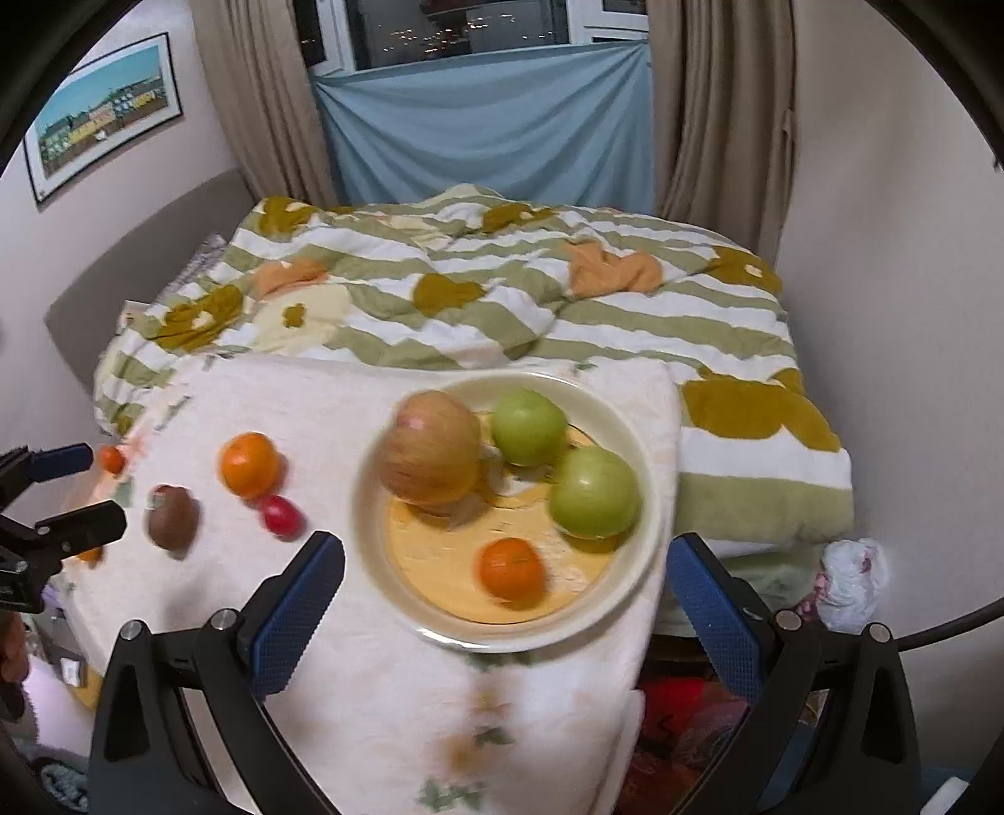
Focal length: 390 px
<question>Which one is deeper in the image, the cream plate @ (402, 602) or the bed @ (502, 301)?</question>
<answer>The bed</answer>
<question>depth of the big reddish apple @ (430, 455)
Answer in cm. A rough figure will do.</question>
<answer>21 cm</answer>
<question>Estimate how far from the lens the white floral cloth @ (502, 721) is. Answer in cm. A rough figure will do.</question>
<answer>17 cm</answer>
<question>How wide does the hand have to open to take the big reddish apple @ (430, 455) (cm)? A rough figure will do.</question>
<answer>6 cm</answer>
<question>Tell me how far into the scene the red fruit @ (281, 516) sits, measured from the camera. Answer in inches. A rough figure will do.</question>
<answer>10 in</answer>
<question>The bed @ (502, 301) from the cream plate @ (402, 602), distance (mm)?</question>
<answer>546 mm</answer>
